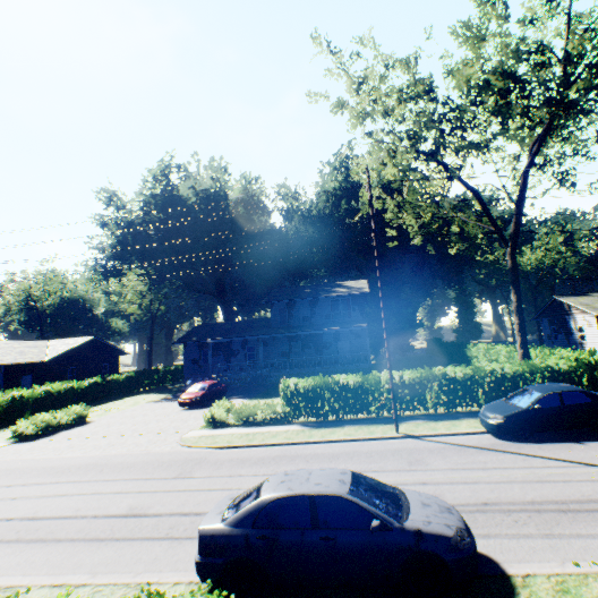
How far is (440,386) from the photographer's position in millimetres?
18368

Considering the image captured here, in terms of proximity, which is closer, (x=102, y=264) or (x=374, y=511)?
(x=374, y=511)

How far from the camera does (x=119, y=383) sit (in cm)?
4147

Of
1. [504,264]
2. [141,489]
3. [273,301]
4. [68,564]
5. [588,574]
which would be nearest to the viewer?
[588,574]

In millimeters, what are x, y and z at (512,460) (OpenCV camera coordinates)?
(6780, 5070, 11419)

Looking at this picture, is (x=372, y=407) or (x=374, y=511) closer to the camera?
(x=374, y=511)

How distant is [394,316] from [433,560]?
49325 mm

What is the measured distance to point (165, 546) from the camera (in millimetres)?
8770

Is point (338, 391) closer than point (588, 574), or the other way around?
point (588, 574)

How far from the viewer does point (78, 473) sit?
14.8 m

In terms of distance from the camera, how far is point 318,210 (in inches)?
2480

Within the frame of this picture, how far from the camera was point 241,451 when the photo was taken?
51.5ft

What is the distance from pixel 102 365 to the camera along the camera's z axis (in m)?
44.6

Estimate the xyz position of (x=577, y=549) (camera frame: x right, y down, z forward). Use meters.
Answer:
(5.24, 4.69, 6.82)

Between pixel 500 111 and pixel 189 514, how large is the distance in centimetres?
1983

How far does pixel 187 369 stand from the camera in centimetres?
4109

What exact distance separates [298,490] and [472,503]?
16.5ft

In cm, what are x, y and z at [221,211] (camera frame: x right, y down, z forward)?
(-1177, -1366, 5578)

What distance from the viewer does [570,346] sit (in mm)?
35685

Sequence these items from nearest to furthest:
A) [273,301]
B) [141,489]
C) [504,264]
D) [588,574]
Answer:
[588,574] < [141,489] < [273,301] < [504,264]

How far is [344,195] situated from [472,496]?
5453 cm

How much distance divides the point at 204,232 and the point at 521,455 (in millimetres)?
50468

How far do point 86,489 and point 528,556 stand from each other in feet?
42.4
